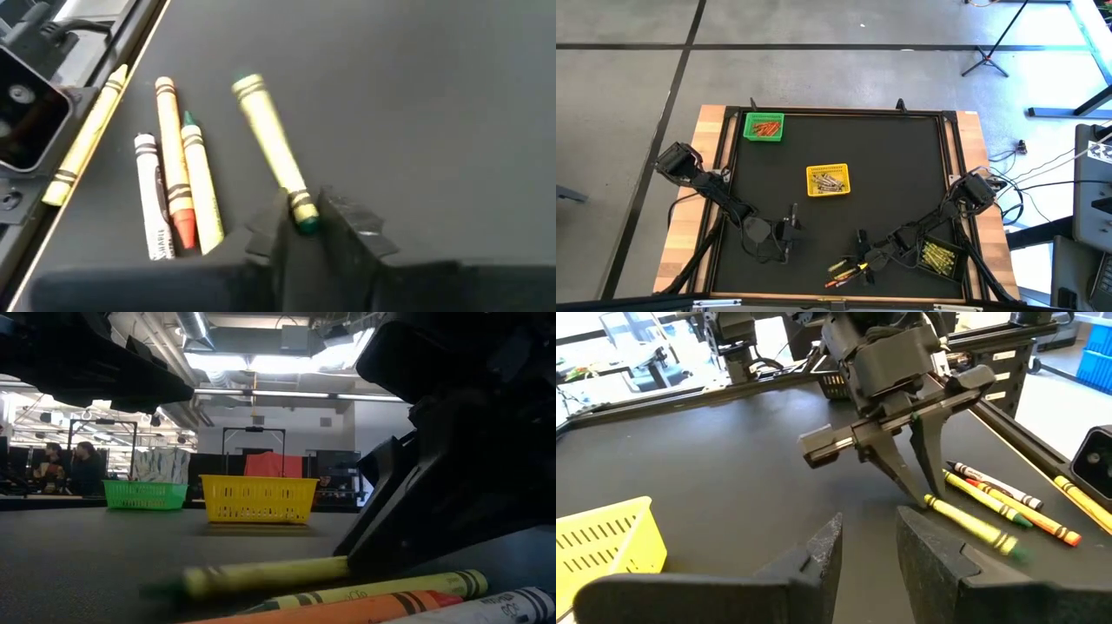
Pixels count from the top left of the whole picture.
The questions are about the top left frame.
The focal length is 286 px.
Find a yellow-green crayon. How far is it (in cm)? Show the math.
Position in the image: (271, 152)
Edge pixels: (266, 159), (290, 149)
Span in pixels = sqrt((290 - 266)**2 + (159 - 149)**2) = 26 px
Real span ~ 1.1 cm
Distance from the camera = focal length * real span / span in pixels = 286 * 1.1 / 26 = 12.1 cm
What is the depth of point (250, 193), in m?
0.121
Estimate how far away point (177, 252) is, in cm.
10.8
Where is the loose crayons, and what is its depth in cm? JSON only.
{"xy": [178, 191], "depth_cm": 11.4}
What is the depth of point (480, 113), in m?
0.124
